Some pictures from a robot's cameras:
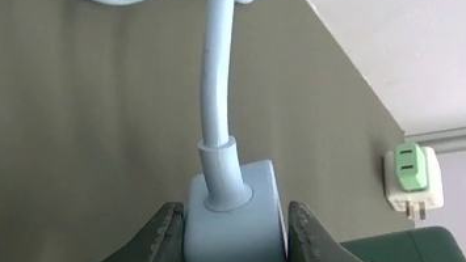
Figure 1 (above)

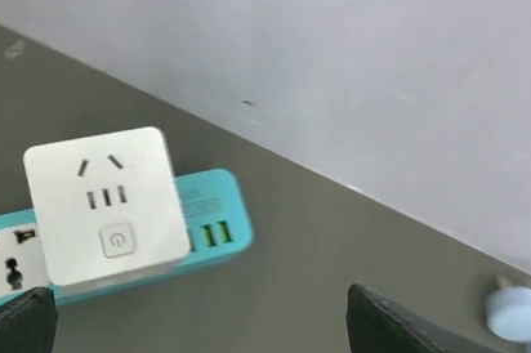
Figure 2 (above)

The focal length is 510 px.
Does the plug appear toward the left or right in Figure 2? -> Left.
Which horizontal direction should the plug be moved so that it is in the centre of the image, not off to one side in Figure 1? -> Left.
